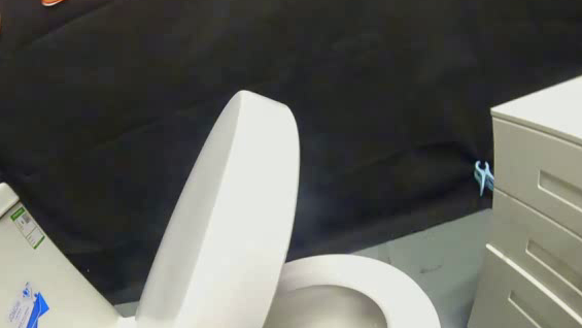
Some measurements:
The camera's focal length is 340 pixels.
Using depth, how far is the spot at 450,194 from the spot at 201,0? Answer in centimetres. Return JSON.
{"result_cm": 121.7}
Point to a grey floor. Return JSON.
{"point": [442, 253]}
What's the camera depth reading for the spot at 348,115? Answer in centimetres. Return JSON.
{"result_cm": 107.5}
